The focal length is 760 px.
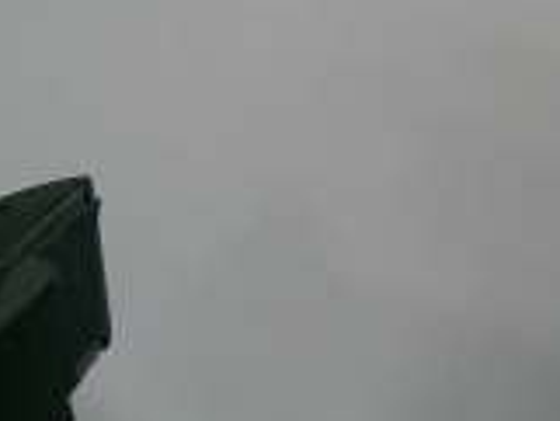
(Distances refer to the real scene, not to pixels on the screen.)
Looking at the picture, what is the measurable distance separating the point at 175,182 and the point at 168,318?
35 millimetres

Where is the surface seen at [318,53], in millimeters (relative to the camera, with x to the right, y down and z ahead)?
(10, -40, 193)

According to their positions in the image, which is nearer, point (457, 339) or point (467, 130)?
point (457, 339)

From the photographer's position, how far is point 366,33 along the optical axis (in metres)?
0.193

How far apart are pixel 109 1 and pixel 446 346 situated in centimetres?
14.6

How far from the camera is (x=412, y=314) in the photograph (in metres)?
0.149

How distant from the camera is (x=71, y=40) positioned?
22.3 cm

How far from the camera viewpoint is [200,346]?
0.522ft

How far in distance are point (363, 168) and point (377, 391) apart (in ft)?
0.168

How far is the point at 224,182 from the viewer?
18.0cm

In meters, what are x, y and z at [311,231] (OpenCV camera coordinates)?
(0.007, 0.004, 0.166)

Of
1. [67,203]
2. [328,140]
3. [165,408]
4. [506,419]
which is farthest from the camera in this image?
[328,140]

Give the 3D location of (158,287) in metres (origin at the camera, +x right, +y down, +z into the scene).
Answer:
(-0.025, 0.016, 0.169)

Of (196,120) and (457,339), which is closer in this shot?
(457,339)

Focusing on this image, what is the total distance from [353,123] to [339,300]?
0.150 feet

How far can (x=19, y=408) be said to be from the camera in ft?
0.249

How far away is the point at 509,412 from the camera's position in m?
0.134

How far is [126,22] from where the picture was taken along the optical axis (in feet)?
0.722

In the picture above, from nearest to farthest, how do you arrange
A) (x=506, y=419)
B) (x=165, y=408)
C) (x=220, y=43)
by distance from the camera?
(x=506, y=419) < (x=165, y=408) < (x=220, y=43)

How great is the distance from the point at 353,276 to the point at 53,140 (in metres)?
0.090

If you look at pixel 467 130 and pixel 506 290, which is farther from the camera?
pixel 467 130

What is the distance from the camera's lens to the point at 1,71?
223 millimetres
